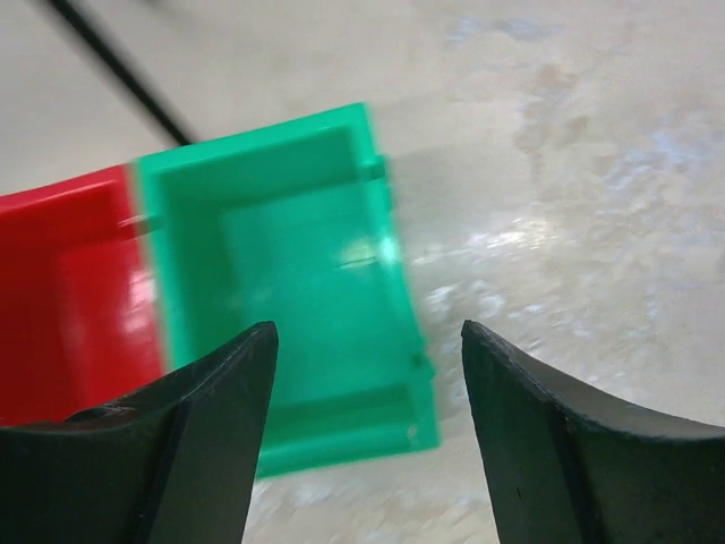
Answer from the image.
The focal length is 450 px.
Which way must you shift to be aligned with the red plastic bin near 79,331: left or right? left
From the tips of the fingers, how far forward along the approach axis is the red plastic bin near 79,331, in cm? approximately 8.2 cm
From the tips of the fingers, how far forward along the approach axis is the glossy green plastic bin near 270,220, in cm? approximately 13.2 cm
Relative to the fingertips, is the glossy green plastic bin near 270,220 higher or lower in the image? higher
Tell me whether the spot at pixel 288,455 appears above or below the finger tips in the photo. below
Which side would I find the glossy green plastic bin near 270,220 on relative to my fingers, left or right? left
